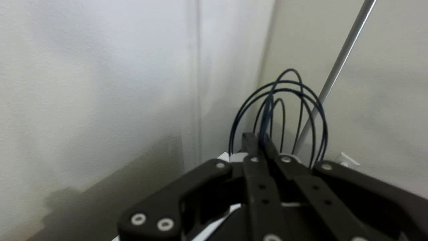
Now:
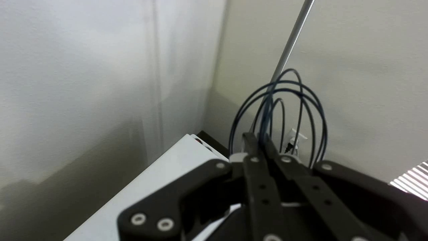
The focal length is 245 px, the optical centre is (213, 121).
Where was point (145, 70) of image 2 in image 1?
[187, 86]
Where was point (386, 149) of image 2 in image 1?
out of view
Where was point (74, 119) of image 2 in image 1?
[117, 132]
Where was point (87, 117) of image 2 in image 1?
[130, 131]
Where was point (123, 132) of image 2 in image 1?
[163, 147]
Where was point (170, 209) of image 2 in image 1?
on the gripper
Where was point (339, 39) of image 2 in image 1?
[399, 55]
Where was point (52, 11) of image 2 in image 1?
[104, 31]
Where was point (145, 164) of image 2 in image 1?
hidden
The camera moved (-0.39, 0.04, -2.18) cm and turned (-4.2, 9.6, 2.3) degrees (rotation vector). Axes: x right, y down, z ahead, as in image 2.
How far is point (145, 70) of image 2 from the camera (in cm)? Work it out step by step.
In image 1: (187, 86)
Lens distortion: small
Corrected for the turn = (187, 86) rotated by (4.2, -9.6, -2.3) degrees = (142, 68)
Disparity in x = 142 - 145 = -3 px, too small to triangulate
Depth ≈ 71.9 cm
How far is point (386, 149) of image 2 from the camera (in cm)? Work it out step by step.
In image 1: out of view, so can't triangulate
Depth ≈ 77.6 cm
